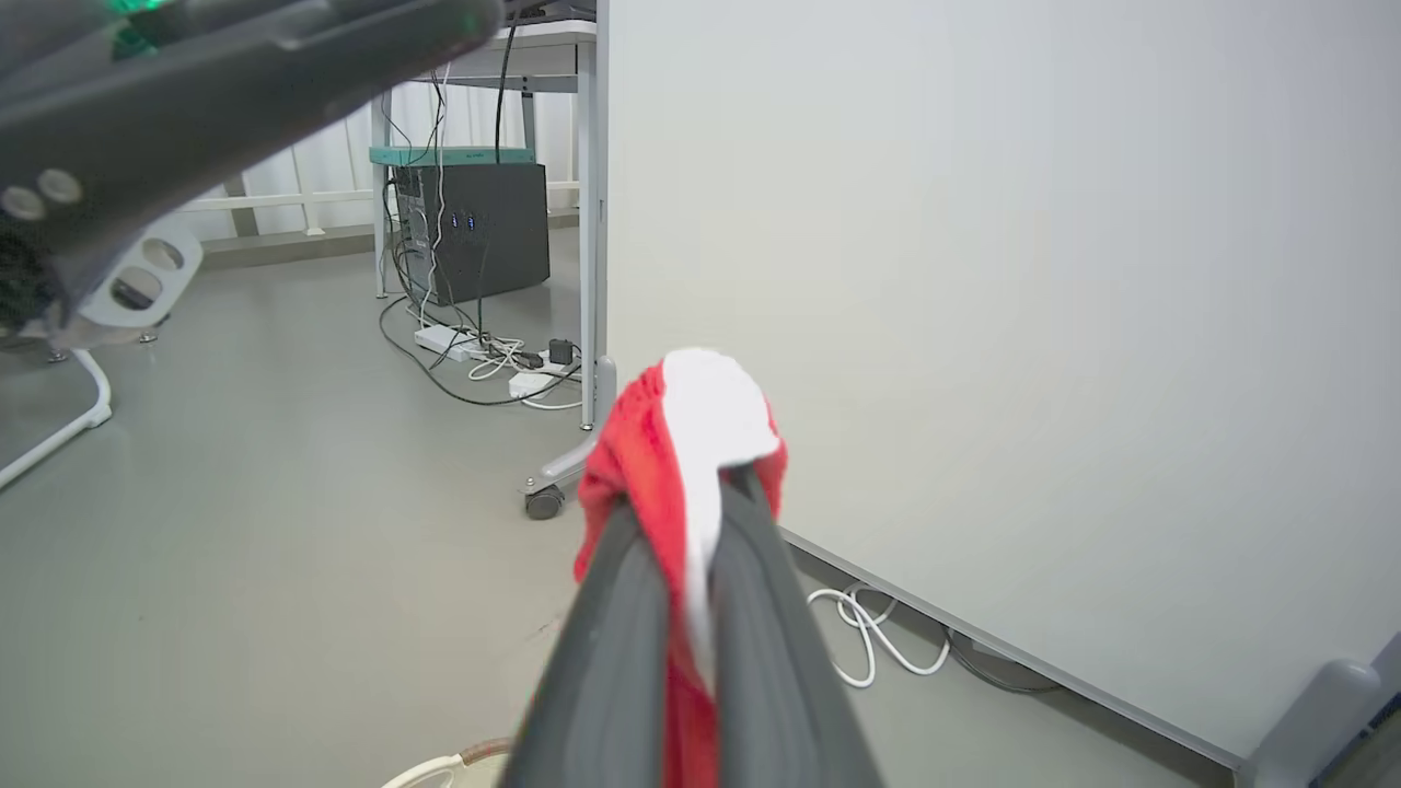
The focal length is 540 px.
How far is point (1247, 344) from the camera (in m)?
0.431
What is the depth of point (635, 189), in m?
0.793
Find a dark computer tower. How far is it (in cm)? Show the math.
Position in the image: (494, 247)
Opposite edges: (401, 238), (547, 221)
Size in the image = √((547 − 401)² + (238 − 221)²) = 147 px
Real size ≈ 57.0 cm
Distance = focal length × real size ÷ size in the image = 540 × 57.0 ÷ 147 = 209.4 cm
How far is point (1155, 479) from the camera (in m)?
0.505
